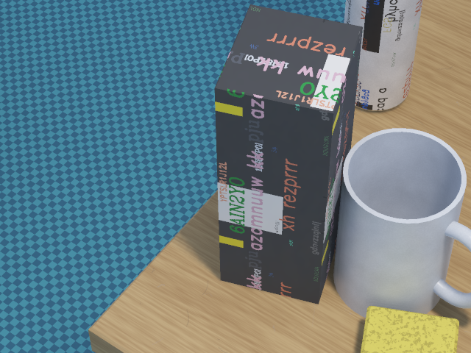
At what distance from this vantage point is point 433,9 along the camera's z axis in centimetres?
99.5

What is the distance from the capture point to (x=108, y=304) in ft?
5.45

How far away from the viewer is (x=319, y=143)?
27.36 inches

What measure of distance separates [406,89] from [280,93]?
0.851 feet

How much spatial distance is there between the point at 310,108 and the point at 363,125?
24.9 cm

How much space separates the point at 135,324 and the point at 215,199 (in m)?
0.12

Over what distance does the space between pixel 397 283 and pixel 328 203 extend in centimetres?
7.4

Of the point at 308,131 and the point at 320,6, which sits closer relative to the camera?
the point at 308,131

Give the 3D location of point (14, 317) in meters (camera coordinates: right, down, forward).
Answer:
(-0.294, 0.187, 1.650)

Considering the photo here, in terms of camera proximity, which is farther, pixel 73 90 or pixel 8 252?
pixel 73 90

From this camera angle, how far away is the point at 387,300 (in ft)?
2.59

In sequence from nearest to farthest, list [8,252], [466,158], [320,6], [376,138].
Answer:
[376,138]
[466,158]
[8,252]
[320,6]

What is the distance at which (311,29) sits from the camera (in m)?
0.71

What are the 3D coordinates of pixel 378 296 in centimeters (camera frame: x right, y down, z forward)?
(9.1, 7.6, 78.8)

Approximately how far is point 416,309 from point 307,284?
0.236ft

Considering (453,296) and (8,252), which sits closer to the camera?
(453,296)

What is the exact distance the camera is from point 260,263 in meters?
0.80

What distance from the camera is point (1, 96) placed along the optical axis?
190.2cm

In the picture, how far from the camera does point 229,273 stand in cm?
82.1

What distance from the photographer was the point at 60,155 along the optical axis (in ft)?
5.99

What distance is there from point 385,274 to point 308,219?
2.43 inches

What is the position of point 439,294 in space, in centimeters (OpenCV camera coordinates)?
(13.0, 7.5, 79.2)

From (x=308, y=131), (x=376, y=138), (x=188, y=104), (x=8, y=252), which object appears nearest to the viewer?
(x=308, y=131)
